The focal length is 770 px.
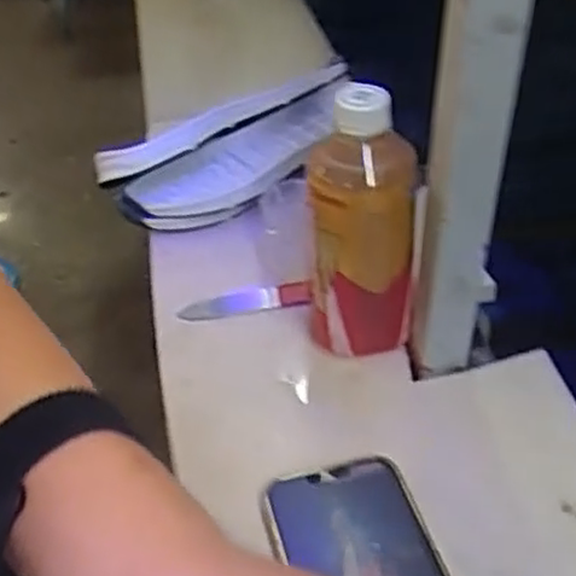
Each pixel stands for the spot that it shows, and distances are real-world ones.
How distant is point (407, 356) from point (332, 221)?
0.12 meters

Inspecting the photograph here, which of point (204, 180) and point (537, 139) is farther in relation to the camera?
point (537, 139)

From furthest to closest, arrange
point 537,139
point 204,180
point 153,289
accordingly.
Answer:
point 537,139 > point 204,180 > point 153,289

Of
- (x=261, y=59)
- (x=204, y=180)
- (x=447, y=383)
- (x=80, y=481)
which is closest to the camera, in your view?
(x=80, y=481)

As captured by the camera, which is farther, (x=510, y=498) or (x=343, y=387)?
(x=343, y=387)

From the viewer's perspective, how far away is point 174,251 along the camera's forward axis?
634mm

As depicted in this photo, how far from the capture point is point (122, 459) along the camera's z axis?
0.765 feet

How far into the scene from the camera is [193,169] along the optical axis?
0.67 meters

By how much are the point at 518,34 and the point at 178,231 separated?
13.61 inches

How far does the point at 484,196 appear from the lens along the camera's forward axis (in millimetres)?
431

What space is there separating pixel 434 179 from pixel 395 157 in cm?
2.9

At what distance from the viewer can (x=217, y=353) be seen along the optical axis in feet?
1.80

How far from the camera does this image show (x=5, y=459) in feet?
0.76

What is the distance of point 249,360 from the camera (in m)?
0.55

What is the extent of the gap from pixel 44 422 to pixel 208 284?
0.36 metres

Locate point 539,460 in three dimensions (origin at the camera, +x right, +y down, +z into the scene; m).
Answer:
(0.146, 0.100, 0.472)

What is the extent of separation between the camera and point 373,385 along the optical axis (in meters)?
0.53

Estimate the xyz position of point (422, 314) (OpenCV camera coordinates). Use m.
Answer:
(0.086, 0.016, 0.509)

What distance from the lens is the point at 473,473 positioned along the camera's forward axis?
47.6 cm

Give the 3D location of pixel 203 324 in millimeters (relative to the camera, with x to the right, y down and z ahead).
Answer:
(-62, 26, 564)

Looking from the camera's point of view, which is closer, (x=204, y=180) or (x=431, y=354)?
(x=431, y=354)

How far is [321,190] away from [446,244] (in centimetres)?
8.0

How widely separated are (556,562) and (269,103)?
431mm
